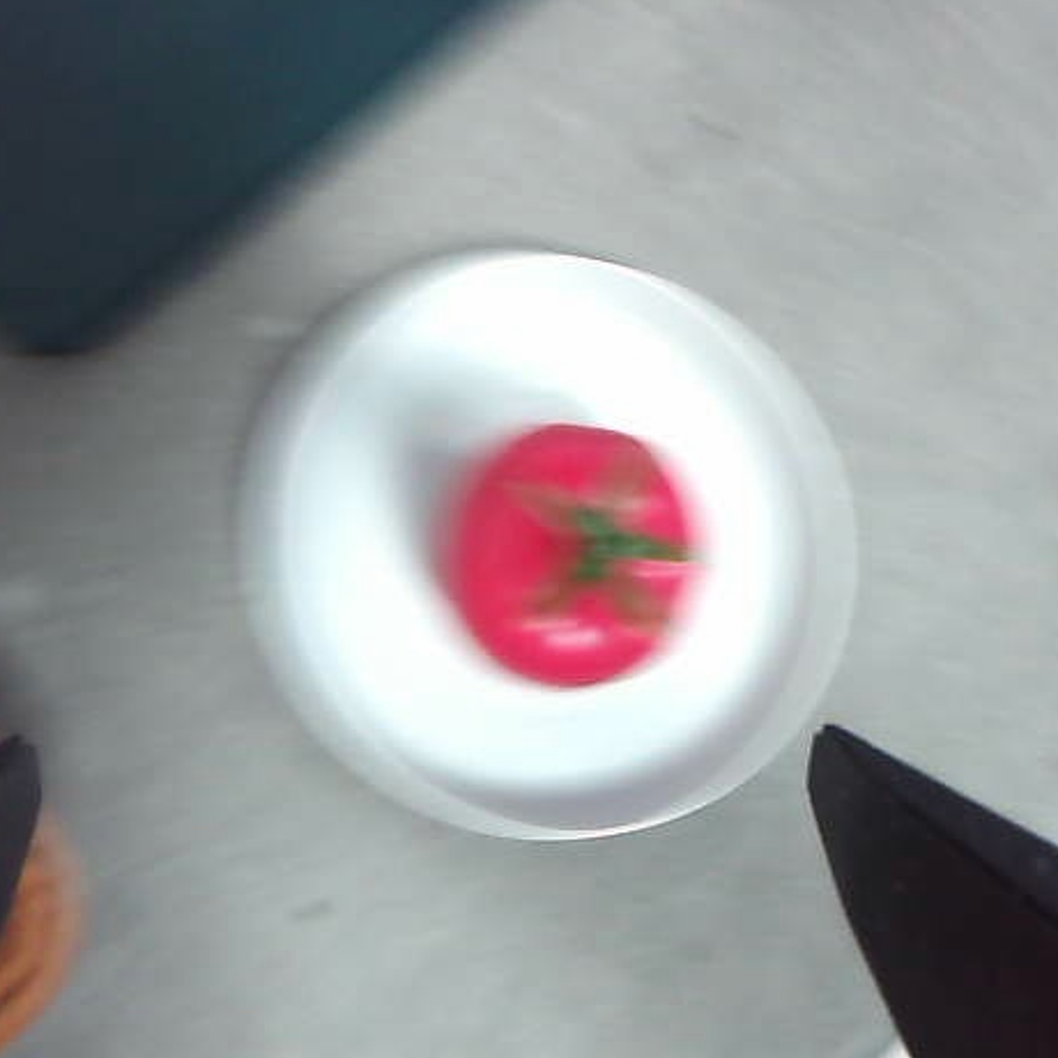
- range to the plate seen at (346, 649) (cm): 33.5
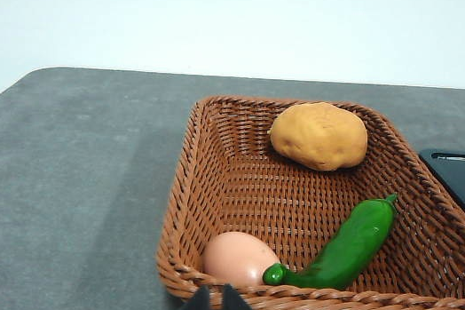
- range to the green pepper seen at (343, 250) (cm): 27.0
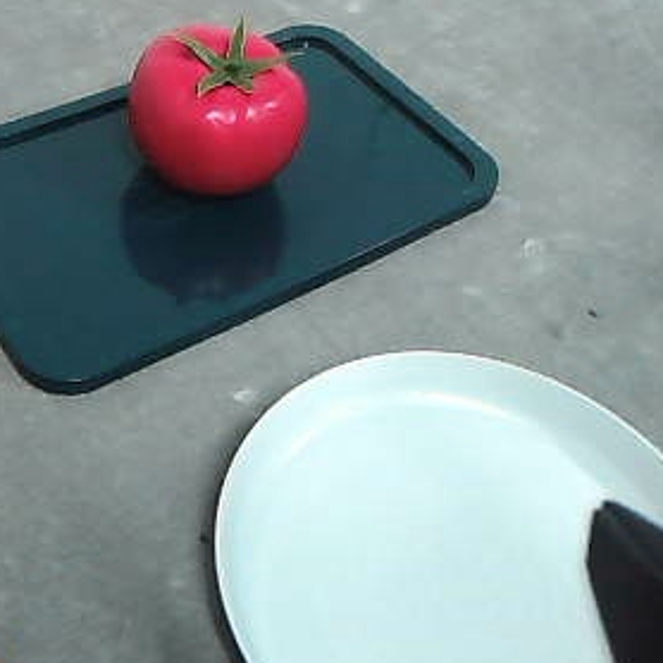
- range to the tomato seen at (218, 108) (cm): 48.0
